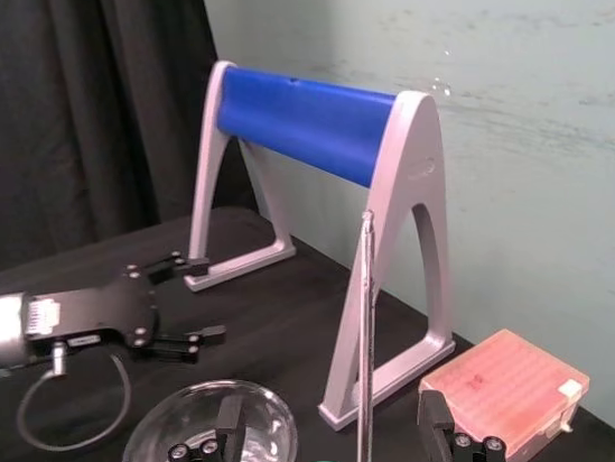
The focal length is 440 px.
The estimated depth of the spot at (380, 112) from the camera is 0.324 metres.
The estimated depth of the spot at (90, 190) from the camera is 0.989 metres.
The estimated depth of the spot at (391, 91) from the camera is 0.811 metres.
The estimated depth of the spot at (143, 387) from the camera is 0.436 metres.
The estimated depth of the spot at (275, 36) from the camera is 1.056 metres.
